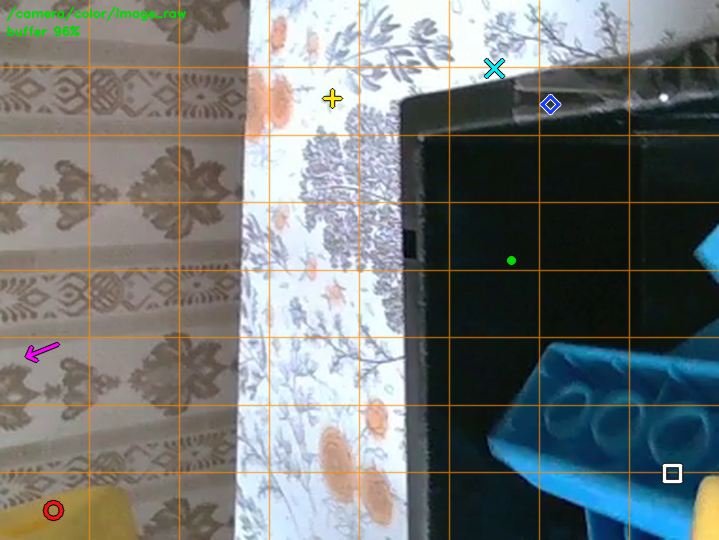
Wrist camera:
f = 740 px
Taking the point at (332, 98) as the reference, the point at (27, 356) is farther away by 156 mm.
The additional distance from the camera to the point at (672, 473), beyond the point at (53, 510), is 45 mm.
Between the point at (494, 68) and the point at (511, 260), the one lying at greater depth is the point at (494, 68).
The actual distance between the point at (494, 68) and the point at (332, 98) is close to 125 mm.
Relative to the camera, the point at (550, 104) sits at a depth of 131 mm.
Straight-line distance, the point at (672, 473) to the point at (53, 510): 102 mm.
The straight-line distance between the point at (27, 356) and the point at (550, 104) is 484 mm.
